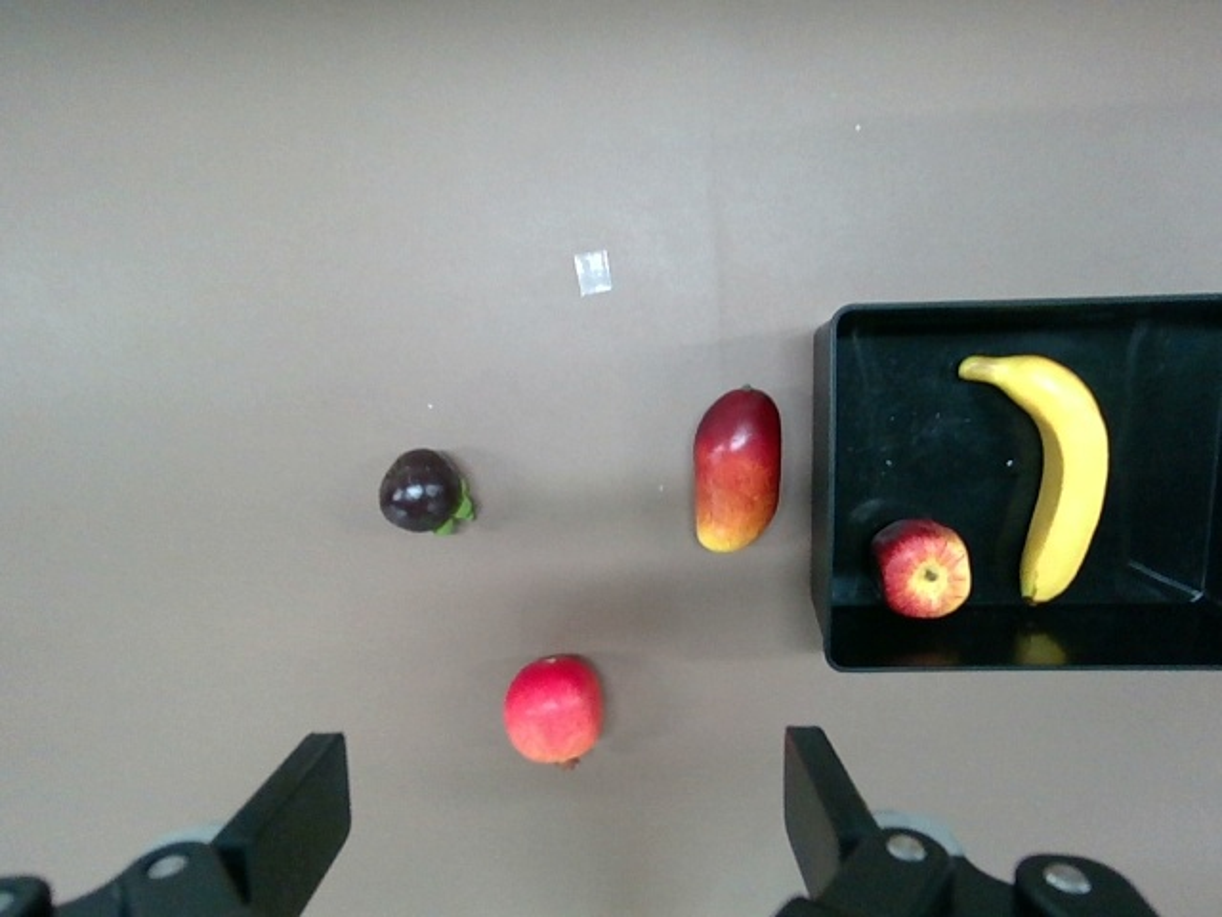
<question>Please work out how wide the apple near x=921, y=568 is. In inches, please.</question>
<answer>2.4 in</answer>
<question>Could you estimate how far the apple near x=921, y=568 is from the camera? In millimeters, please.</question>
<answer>511 mm</answer>
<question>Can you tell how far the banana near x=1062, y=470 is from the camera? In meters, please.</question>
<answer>0.520 m</answer>
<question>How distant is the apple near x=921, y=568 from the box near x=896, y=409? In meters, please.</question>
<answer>0.122 m</answer>
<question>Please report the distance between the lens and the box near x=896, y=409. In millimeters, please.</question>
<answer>556 mm</answer>
